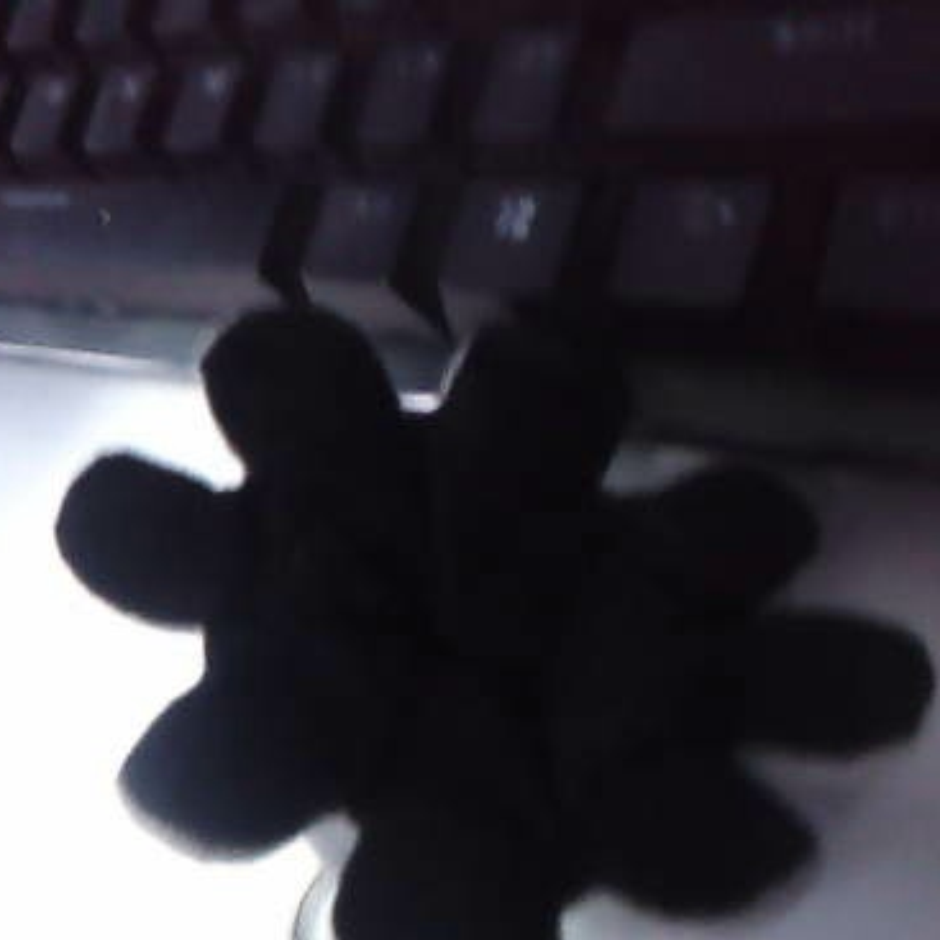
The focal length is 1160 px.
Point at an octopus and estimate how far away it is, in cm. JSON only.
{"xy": [470, 667], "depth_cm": 12.7}
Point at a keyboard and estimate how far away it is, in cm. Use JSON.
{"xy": [444, 178], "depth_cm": 15.0}
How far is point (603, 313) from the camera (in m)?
0.14
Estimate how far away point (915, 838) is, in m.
0.14
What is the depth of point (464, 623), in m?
0.13
